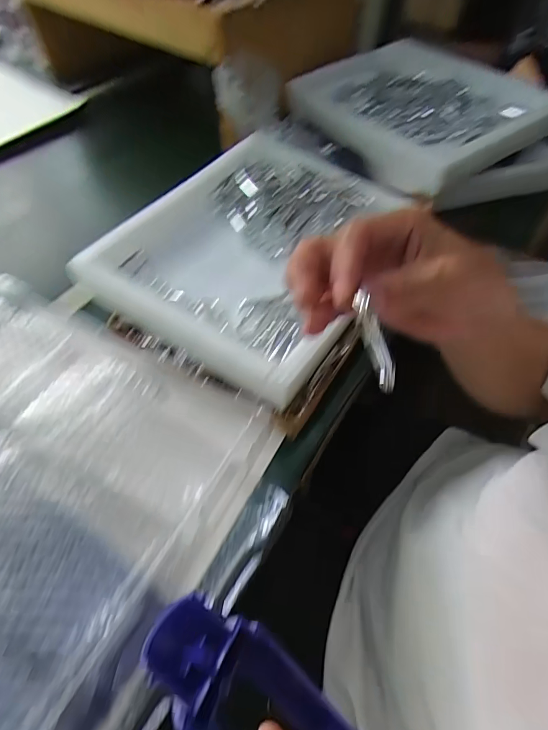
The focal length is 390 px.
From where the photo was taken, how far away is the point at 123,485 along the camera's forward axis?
32.2cm

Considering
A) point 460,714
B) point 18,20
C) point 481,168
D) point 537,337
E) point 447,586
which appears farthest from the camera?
point 18,20

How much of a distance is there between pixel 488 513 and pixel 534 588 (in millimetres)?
61

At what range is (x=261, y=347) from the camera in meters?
0.39

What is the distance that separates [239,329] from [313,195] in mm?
241

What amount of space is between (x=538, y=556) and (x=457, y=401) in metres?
0.30

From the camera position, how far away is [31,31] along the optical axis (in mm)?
859

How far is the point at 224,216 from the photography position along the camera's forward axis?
52.2cm

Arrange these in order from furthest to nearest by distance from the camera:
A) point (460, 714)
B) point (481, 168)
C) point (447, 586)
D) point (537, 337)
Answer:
point (481, 168), point (537, 337), point (447, 586), point (460, 714)

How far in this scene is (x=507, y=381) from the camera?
16.06 inches

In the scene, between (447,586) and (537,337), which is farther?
(537,337)

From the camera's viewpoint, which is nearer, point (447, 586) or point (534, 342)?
point (447, 586)

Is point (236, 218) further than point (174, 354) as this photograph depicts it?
Yes

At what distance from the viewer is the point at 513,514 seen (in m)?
0.29

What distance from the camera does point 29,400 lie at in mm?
359

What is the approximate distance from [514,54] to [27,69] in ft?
5.37

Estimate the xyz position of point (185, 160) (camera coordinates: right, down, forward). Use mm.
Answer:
(-189, -437, 838)

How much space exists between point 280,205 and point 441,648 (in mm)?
506

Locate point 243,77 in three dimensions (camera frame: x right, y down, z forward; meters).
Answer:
(-0.047, -0.445, 0.609)

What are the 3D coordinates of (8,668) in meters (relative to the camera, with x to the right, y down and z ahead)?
(-0.166, 0.189, 0.245)

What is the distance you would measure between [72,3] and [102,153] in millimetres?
250

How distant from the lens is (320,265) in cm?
24.1

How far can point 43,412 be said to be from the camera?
35.5 cm
